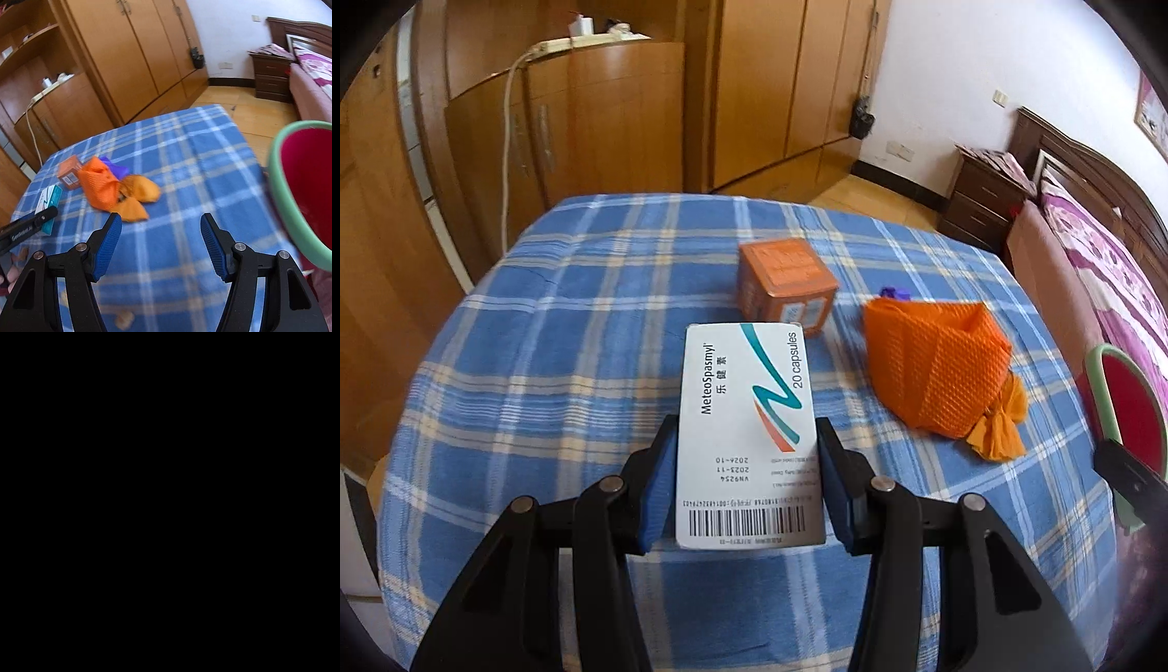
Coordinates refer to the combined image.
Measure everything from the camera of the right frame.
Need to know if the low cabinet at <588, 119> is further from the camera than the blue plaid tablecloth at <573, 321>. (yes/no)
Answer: Yes.
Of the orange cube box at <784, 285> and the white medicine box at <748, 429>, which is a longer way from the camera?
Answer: orange cube box
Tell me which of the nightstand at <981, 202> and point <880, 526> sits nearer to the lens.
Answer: point <880, 526>
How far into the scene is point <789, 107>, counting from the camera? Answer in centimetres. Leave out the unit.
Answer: 82.8
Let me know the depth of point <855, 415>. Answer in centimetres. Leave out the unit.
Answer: 16.6
